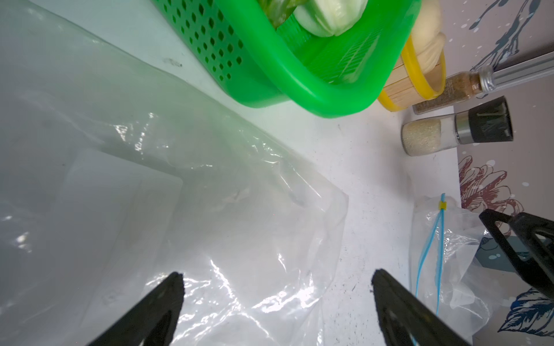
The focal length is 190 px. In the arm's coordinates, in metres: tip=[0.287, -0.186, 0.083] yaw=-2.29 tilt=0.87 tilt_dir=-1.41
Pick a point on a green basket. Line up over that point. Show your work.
Green basket: pixel (266, 65)
Where the gripper would land: (221, 251)
Gap right in the picture: about -0.020 m (measured in the arm's xy plane; from this camera angle, the point appears right of the landing spot)
Gap up in the picture: about 0.086 m
Picture right, in the arm's axes = (cos(yaw), sin(yaw)) = (cos(-2.29), sin(-2.29)) = (-0.659, -0.752)
Picture up, in the arm's axes = (-sin(yaw), cos(yaw)) = (0.752, -0.659)
Move = gap right * picture right + gap up * picture up = -0.020 * (-0.659, -0.752) + 0.086 * (0.752, -0.659) = (0.078, -0.042) m
Goal = tip + move = (0.287, -0.186) + (0.078, -0.042) = (0.365, -0.228) m
Length of the move = sqrt(0.078^2 + (-0.042)^2) = 0.089 m
Already lined up (within 0.02 m)? 0.089 >= 0.02, so no
